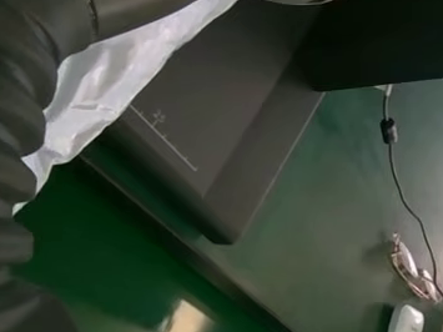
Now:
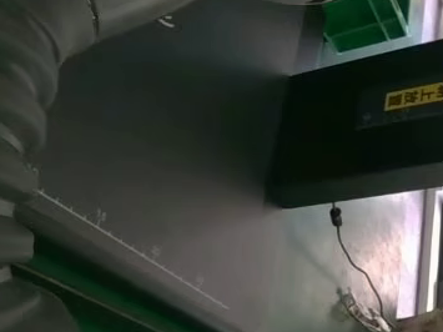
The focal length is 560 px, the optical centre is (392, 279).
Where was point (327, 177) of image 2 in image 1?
[369, 43]
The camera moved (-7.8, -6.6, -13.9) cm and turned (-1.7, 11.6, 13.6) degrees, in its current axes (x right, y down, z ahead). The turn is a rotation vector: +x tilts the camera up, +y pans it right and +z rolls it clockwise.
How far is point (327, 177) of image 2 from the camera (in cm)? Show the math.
Same point in image 1: (369, 43)
Lens distortion: small
With the camera's turn undone = (369, 43) rotated by (1.7, -11.6, -13.6) degrees = (192, 40)
Disparity in y = 40 - 177 = -137 px
Pixels from centre = 40 - 279 = -239 px
Depth = (focal length * move down - pixels from centre * move ahead) / disparity = (560 * (-6.6) - (-239) * (-13.9)) / (-137) = (-3696 - 3322.1) / (-137) = -7018.1 / (-137) = 51.2 cm
